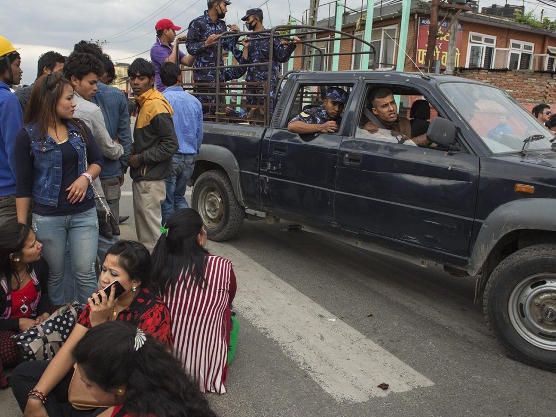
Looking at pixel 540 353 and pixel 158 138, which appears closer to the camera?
pixel 540 353

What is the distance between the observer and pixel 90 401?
243cm

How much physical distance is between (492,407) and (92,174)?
9.42ft

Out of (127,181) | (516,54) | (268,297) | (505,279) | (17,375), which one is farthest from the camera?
(516,54)

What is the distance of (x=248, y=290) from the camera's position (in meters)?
4.77

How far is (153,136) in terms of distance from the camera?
4766 millimetres

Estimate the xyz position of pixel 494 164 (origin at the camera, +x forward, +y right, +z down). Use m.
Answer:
(3.87, 1.56, -0.32)

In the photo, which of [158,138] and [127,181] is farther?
[127,181]

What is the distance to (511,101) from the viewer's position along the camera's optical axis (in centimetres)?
485

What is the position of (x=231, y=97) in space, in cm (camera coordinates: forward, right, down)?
(718, -65, -153)

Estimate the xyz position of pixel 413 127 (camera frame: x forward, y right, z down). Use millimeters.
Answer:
(5111, 1295, -778)

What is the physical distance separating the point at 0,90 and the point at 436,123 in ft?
10.3

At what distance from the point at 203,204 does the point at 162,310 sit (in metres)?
3.65

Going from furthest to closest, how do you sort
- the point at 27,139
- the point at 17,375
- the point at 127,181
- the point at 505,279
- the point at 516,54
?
the point at 516,54
the point at 127,181
the point at 505,279
the point at 27,139
the point at 17,375

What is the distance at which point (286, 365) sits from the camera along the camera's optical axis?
3502 millimetres

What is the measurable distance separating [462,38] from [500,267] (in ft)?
61.8

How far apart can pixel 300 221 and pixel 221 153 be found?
1312 mm

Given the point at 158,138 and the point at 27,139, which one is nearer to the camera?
the point at 27,139

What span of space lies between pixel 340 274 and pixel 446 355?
5.60 feet

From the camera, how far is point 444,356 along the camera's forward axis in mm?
3769

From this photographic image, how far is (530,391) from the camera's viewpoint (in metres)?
3.36

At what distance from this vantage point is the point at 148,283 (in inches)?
114

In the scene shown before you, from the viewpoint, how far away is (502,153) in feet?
13.1
